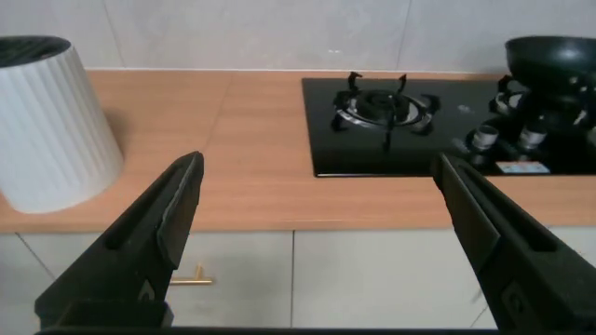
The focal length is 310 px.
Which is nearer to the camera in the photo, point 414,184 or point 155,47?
point 414,184

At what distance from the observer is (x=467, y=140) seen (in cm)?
57.3

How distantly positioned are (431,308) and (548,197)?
0.337 m

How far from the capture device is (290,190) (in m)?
0.456

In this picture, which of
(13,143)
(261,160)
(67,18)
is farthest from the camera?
(67,18)

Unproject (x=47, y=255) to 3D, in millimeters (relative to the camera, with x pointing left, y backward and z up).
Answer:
(395, -480, -142)

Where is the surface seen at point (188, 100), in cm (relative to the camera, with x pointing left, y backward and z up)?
(23.7, -67.4, 14.8)

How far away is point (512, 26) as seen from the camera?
0.852m

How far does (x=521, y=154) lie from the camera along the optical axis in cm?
54.9

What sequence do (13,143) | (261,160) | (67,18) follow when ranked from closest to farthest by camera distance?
1. (13,143)
2. (261,160)
3. (67,18)

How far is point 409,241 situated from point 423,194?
8.6 cm

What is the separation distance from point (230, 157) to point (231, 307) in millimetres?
344

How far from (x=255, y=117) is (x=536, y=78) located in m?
0.549

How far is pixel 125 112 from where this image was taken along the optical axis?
24.80 inches

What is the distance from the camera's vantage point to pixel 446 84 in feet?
2.474

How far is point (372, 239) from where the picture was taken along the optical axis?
0.483m

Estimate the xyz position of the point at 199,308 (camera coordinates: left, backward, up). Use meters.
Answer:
(0.204, -0.646, -0.304)

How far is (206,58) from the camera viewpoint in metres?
0.869

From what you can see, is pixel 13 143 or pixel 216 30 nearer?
pixel 13 143

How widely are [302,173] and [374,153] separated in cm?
13.9

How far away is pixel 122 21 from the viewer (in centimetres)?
80.2

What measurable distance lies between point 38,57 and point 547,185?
758 mm
